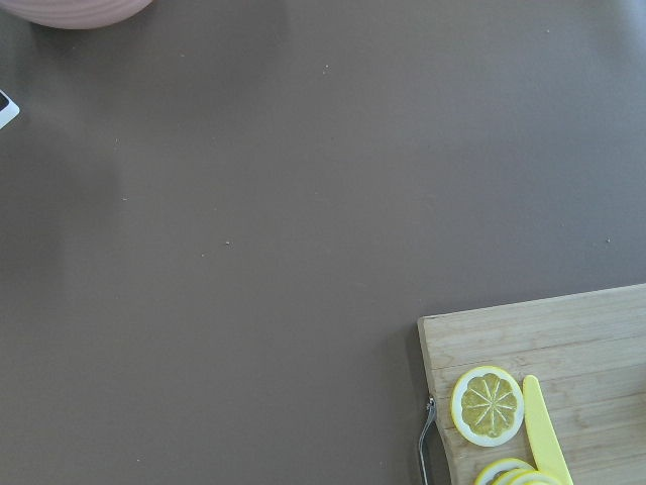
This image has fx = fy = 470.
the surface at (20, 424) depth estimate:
34.3 cm
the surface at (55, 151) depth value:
38.9 cm
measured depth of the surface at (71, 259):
37.1 cm
